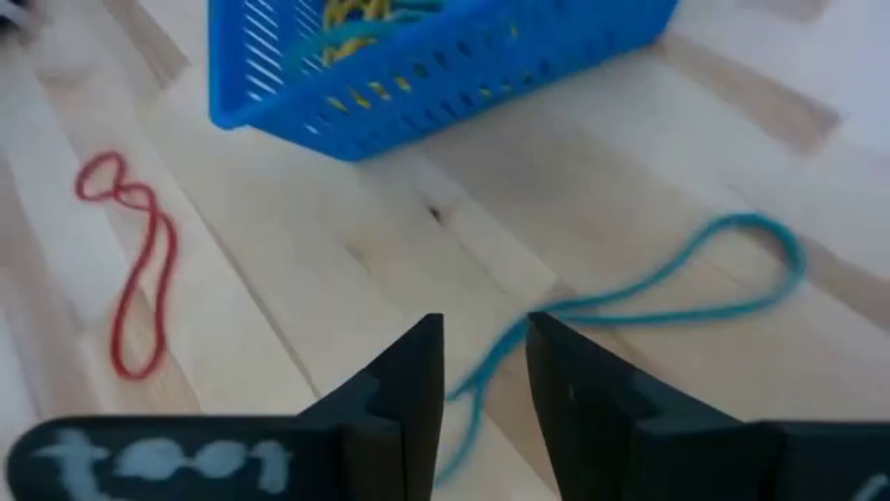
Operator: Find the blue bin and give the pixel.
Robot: (416, 63)
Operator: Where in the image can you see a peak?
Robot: The camera can't see the peak from here.
